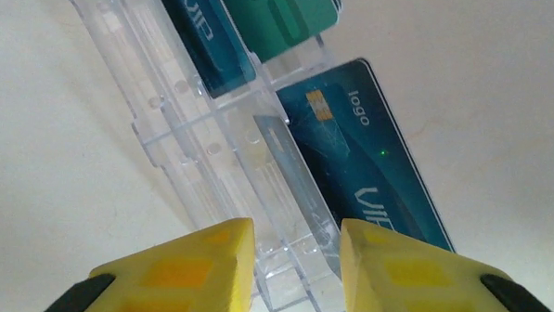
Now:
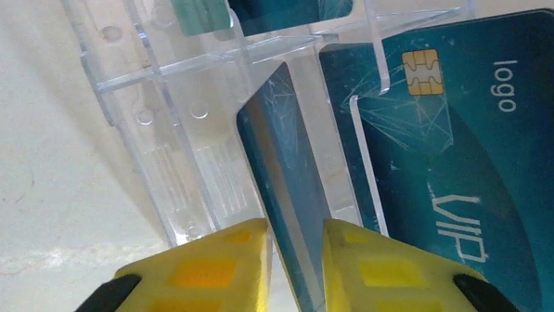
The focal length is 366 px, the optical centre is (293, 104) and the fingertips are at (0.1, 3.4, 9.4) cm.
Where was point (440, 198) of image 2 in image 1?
[358, 192]
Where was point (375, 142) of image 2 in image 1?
[313, 157]
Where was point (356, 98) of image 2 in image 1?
[288, 129]
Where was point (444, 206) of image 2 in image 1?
[362, 198]
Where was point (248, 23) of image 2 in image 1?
[220, 88]
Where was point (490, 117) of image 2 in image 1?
[360, 130]
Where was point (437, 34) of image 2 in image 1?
[317, 80]
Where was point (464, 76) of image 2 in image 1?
[338, 104]
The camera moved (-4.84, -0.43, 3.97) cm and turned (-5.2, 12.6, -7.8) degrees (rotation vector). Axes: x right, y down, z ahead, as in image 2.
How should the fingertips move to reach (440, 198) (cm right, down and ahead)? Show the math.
Same point in image 1: (358, 192)
Lens distortion: small
Corrected for the turn = (358, 192) rotated by (5.2, -12.6, 7.8) degrees = (267, 159)
Shift in x = 267 − 440 = -173 px
Pixels from centre = 267 − 293 = -26 px
Depth = (focal length × move right − pixels from centre × move ahead) ÷ shift = (366 × (-4.84) − (-26) × 3.97) ÷ (-173) = (-1771.44 − (-103.22)) ÷ (-173) = -1668.22 ÷ (-173) = 9.6 cm
Right of the camera = (x − centre x) × depth ÷ focal length = (440 − 293) × 9.6 ÷ 366 = 3.9 cm
Down from the camera = (y − centre y) × depth ÷ focal length = (198 − 104) × 9.6 ÷ 366 = 2.5 cm
Offset = (right, down, depth) − fingertips = (3.9, 2.5, 9.6) − (0.1, 3.4, 9.4) = (3.8, -0.9, 0.2) cm
Between the fingers? maybe
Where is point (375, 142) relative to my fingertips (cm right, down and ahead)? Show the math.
Same point in image 1: (313, 157)
Lens distortion: small
Corrected for the turn = (313, 157) rotated by (5.2, -12.6, 7.8) degrees = (227, 121)
Shift in x = 227 − 375 = -148 px
Pixels from centre = 227 − 293 = -66 px
Depth = (focal length × move right − pixels from centre × move ahead) ÷ shift = (366 × (-4.84) − (-66) × 3.97) ÷ (-148) = (-1771.44 − (-262.02)) ÷ (-148) = -1509.42 ÷ (-148) = 10.2 cm
Right of the camera = (x − centre x) × depth ÷ focal length = (375 − 293) × 10.2 ÷ 366 = 2.3 cm
Down from the camera = (y − centre y) × depth ÷ focal length = (142 − 104) × 10.2 ÷ 366 = 1.1 cm
Offset = (right, down, depth) − fingertips = (2.3, 1.1, 10.2) − (0.1, 3.4, 9.4) = (2.2, -2.3, 0.8) cm
Between the fingers? no
